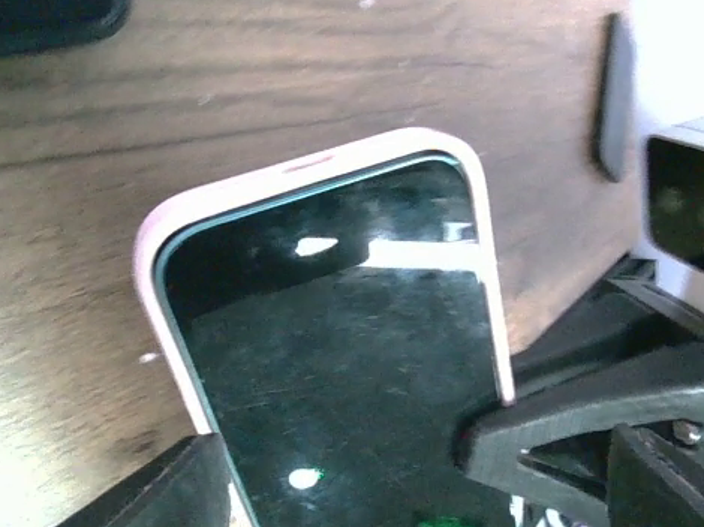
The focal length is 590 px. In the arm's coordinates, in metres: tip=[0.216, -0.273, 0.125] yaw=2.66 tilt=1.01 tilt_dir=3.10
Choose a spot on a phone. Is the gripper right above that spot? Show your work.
Phone: at (319, 291)
Where the gripper would land: (220, 409)
Error right in the image ≈ 0.014 m
Error up in the image ≈ 0.025 m
Image right, in the arm's axes = (cos(yaw), sin(yaw)) = (cos(2.66), sin(2.66)) = (-0.886, 0.463)
Image up, in the arm's axes = (-sin(yaw), cos(yaw)) = (-0.463, -0.886)
Move = error right × image right + error up × image up = 0.014 × (-0.886, 0.463) + 0.025 × (-0.463, -0.886) = (-0.024, -0.016) m
Target = tip + move = (0.216, -0.273) + (-0.024, -0.016) = (0.192, -0.289) m
Distance to move = √((-0.024)² + (-0.016)²) = 0.029 m
Lined up (within 0.02 m)? 0.029 ≥ 0.02, so no
